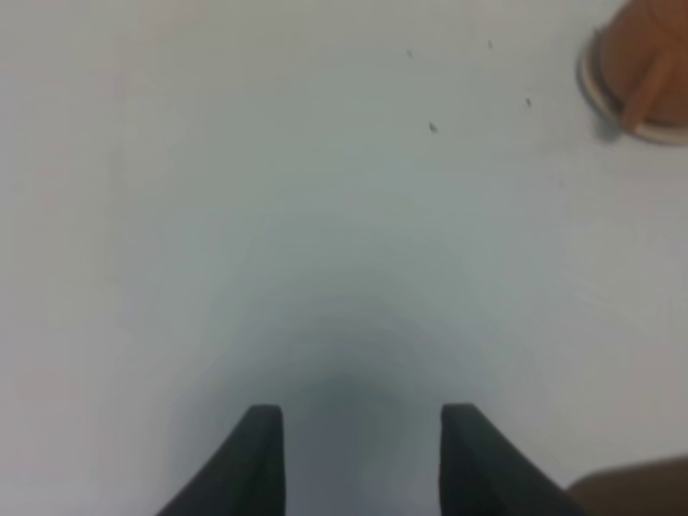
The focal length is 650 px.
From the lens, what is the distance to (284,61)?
30.2cm

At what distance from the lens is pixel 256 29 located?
31.1 centimetres

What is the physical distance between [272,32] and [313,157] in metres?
0.073

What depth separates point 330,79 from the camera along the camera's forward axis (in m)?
0.296

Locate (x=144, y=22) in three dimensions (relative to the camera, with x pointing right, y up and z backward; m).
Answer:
(-0.095, 0.112, -0.317)

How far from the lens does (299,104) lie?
0.291m

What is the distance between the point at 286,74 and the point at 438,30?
0.074 m

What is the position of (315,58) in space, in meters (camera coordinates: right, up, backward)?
(-0.013, 0.090, -0.302)

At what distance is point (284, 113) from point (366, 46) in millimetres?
52

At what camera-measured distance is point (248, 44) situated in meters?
0.307

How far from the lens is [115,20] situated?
0.318 metres

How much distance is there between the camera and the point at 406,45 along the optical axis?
0.303 metres

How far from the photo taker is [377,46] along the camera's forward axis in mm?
303

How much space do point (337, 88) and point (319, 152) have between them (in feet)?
0.113
